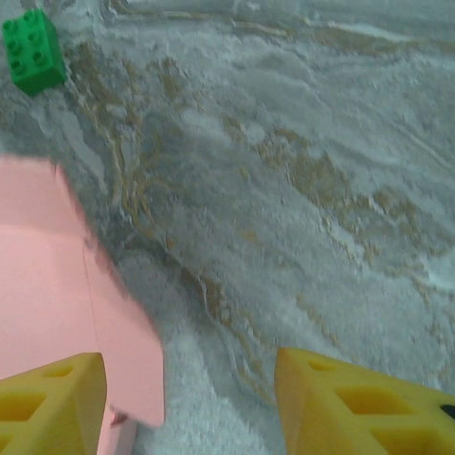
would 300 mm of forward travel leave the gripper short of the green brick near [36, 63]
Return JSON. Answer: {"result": false}
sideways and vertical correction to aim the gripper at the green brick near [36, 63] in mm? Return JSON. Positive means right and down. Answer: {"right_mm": -101, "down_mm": -66}
